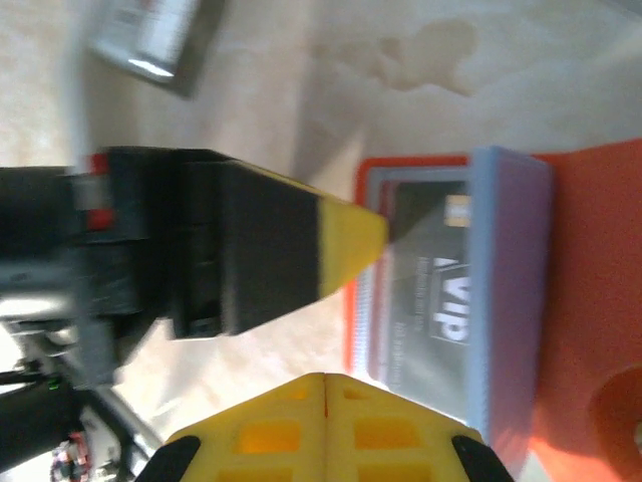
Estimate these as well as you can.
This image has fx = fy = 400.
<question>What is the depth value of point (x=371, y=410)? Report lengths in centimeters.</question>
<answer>It's 7.2 cm away.</answer>
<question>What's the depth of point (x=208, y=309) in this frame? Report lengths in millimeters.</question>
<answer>About 138 mm from the camera.</answer>
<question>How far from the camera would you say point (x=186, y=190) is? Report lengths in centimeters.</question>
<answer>Depth: 12.7 cm.</answer>
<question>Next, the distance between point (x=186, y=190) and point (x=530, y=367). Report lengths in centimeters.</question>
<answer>Just about 12.4 cm.</answer>
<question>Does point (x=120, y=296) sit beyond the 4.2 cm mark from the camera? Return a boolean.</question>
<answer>true</answer>
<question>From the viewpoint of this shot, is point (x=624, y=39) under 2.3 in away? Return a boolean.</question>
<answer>false</answer>
